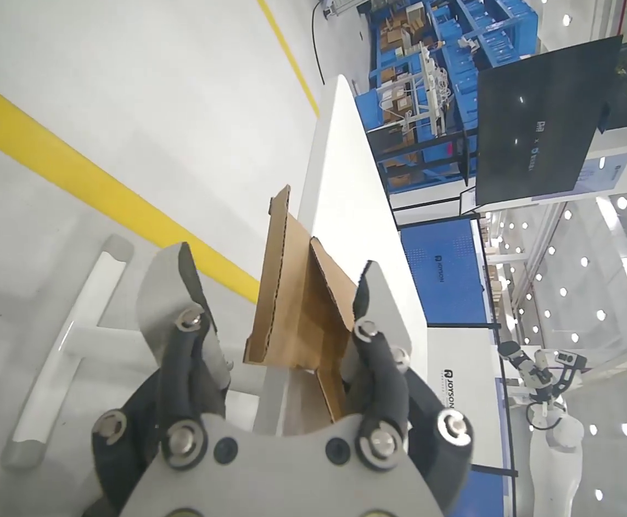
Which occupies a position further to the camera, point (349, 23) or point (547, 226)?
point (547, 226)

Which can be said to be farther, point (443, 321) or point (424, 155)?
point (443, 321)

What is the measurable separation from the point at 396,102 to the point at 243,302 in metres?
3.166

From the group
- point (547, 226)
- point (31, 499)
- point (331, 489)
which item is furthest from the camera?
point (547, 226)

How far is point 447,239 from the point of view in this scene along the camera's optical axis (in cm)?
380.2

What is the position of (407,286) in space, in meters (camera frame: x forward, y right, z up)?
(0.602, 0.208, -0.063)

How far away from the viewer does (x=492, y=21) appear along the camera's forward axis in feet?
11.613

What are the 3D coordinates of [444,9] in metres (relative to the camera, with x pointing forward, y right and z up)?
(4.134, 2.080, 3.933)

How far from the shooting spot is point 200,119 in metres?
0.904

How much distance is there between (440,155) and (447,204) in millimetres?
871

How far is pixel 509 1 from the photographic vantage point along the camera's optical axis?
3.496 meters

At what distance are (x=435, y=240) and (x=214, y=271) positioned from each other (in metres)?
3.635

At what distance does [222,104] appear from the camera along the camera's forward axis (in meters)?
1.012

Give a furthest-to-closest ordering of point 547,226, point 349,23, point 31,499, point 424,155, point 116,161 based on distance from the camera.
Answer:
point 547,226, point 349,23, point 424,155, point 116,161, point 31,499

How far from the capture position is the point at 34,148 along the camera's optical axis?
18.40 inches

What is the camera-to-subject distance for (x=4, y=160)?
1.376 feet

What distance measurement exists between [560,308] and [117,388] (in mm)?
6445

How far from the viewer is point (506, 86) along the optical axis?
5.999 feet

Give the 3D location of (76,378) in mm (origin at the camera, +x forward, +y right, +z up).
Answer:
(499, -522, -266)

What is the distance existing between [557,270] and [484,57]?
3.795 metres

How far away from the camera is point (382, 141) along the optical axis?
246.0 cm

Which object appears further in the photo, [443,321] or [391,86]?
[443,321]

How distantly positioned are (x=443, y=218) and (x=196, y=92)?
12.278ft
